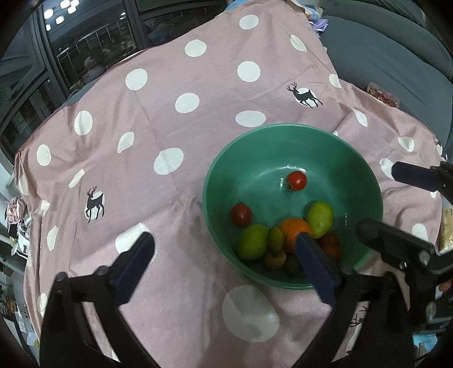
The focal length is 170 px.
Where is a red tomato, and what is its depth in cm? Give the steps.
Position in the image: (241, 212)
Edges: (233, 222), (249, 207)
Size in pixels = √((249 - 233)² + (222 - 207)²) = 22 px
Physical size ≈ 2.8 cm
Distance = focal length × physical size / size in pixels = 170 × 2.8 / 22 = 21.6 cm
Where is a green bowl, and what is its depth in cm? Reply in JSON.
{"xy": [250, 170], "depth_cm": 25.3}
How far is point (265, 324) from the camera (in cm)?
13.0
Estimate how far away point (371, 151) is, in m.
0.285
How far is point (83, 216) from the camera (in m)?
0.281
